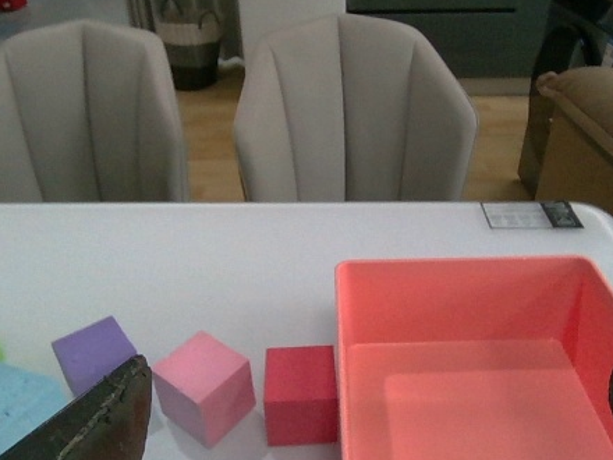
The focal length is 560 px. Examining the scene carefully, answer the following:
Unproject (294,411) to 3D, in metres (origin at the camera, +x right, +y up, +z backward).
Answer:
(-0.010, -0.152, -0.459)

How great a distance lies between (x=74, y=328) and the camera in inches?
24.74

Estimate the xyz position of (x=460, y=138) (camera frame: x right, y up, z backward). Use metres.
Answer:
(0.272, 0.160, -0.970)

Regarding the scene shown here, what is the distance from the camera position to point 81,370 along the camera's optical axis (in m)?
0.490

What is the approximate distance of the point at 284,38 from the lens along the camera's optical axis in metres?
1.013

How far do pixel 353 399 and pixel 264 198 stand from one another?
21.08 inches

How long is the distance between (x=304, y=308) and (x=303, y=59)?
1.767 ft

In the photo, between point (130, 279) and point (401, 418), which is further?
point (130, 279)

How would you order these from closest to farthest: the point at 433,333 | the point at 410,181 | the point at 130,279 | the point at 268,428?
1. the point at 268,428
2. the point at 433,333
3. the point at 130,279
4. the point at 410,181

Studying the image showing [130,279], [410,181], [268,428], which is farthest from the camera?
[410,181]

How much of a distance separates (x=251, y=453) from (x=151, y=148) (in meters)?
0.733

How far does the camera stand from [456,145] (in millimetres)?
977

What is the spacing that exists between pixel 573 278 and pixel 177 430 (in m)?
0.406

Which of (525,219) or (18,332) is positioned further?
(525,219)

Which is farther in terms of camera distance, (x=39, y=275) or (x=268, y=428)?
(x=39, y=275)

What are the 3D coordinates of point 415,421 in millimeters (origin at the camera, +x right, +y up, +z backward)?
(101, -176, -500)

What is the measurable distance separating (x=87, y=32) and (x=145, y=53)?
127 millimetres

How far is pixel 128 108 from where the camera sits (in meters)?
1.074

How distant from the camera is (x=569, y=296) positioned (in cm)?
54.6

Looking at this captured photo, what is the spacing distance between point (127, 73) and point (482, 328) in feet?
2.669

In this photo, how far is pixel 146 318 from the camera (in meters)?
0.641

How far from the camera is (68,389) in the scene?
1.794ft

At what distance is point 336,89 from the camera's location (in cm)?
102.5
